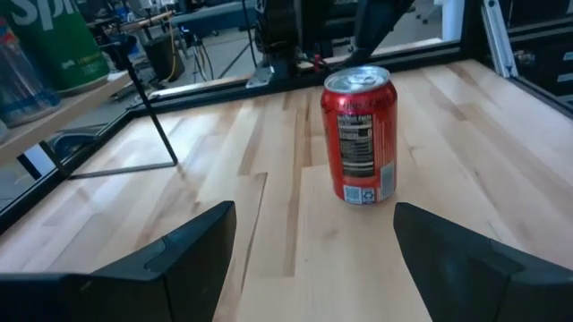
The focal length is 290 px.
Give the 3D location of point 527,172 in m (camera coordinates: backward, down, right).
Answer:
(-0.281, 0.008, 0.234)

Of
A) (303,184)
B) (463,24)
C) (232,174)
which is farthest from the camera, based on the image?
(463,24)

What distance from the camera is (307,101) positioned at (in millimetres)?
543

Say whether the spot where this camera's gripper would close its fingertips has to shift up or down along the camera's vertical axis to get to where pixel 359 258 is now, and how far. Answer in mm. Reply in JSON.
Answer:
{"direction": "down", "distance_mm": 60}

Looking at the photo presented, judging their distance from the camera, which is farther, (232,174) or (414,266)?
(232,174)

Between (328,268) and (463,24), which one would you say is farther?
(463,24)

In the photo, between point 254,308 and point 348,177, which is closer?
point 254,308

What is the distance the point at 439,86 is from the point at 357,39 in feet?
1.100

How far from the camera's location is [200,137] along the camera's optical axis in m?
0.508

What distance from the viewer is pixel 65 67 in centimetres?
29.6

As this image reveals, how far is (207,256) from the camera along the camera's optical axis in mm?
78

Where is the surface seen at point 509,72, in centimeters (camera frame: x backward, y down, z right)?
(-45.2, -14.4, 34.8)

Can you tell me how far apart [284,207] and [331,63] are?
43.5cm

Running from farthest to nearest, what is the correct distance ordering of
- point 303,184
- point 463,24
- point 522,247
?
point 463,24 > point 303,184 > point 522,247

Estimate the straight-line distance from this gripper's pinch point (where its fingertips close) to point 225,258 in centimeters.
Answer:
3.7

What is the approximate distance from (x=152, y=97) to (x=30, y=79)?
1.503ft

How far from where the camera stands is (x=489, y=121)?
36.5 centimetres

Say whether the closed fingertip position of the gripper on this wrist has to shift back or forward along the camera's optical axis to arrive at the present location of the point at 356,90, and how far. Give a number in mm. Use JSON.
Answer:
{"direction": "forward", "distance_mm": 112}

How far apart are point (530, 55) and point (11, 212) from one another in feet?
2.864

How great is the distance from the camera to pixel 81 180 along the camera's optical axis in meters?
0.469

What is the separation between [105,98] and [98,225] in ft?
0.511

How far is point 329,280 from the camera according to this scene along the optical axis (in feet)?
0.759

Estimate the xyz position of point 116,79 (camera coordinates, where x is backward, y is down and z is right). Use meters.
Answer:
(-0.345, -0.102, -0.206)

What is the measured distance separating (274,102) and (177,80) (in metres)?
4.228

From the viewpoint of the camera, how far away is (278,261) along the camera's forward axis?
10.13 inches

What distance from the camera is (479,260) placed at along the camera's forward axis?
65 millimetres

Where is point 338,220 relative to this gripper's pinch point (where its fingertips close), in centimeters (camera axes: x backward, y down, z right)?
(-17.2, 3.6, 3.8)
